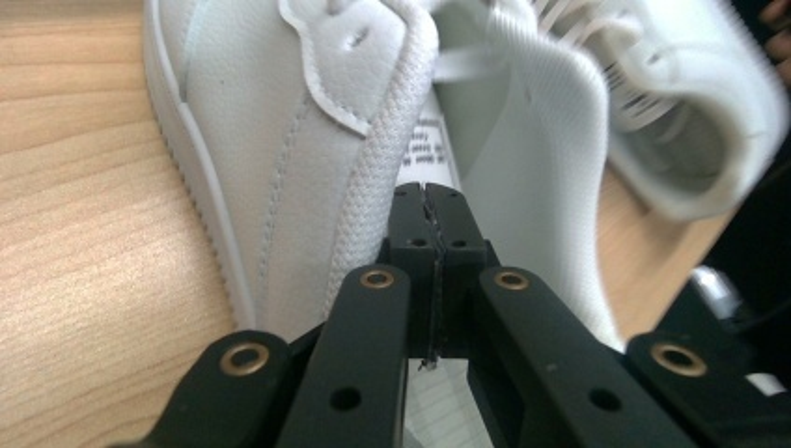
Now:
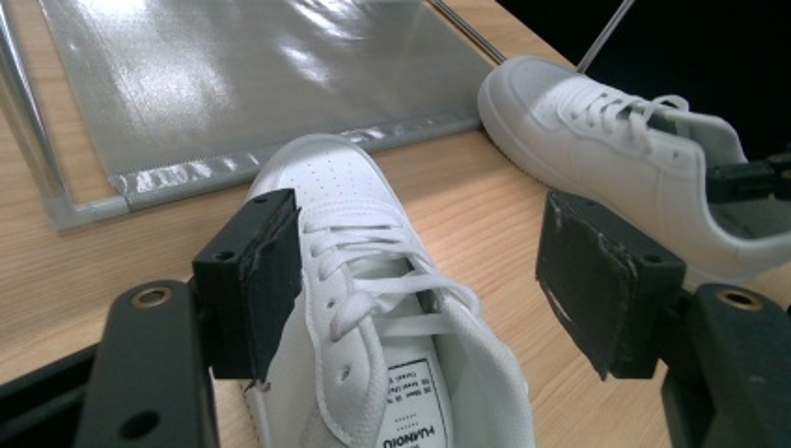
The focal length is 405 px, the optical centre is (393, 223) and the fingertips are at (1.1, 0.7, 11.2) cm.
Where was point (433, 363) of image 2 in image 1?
[446, 133]
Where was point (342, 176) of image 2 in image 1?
out of view
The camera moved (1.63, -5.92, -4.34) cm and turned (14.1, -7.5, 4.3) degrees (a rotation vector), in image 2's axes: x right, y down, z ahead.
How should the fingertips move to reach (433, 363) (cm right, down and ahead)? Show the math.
Same point in image 1: (446, 133)
Lens distortion: small
With the camera's turn undone = (446, 133) rotated by (-14.1, 7.5, -4.3) degrees = (496, 227)
Shift in y = 227 - 363 = -136 px
Pixels from centre = 227 - 223 = 4 px
Depth = (focal length × move down - pixels from centre × move ahead) / shift = (405 × (-5.92) - 4 × (-4.34)) / (-136) = (-2397.6 - (-17.36)) / (-136) = -2380.24 / (-136) = 17.5 cm
Right of the camera = (x - centre x) × depth / focal length = (433 - 393) × 17.5 / 405 = 1.7 cm
Down from the camera = (y - centre y) × depth / focal length = (363 - 223) × 17.5 / 405 = 6.0 cm
Offset = (right, down, depth) - fingertips = (1.7, 6.0, 17.5) - (1.1, 0.7, 11.2) = (0.6, 5.3, 6.3) cm
Is that point where the fingertips would close? no
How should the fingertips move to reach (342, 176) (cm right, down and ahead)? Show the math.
Same point in image 1: out of view, so can't triangulate
Depth by eye ≈ 22.5 cm
Right of the camera = (x - centre x) × depth / focal length = (342 - 393) × 22.5 / 405 = -2.8 cm
Down from the camera = (y - centre y) × depth / focal length = (176 - 223) × 22.5 / 405 = -2.6 cm
Offset = (right, down, depth) - fingertips = (-2.8, -2.6, 22.5) - (1.1, 0.7, 11.2) = (-3.9, -3.3, 11.3) cm
Is that point where the fingertips would close? no
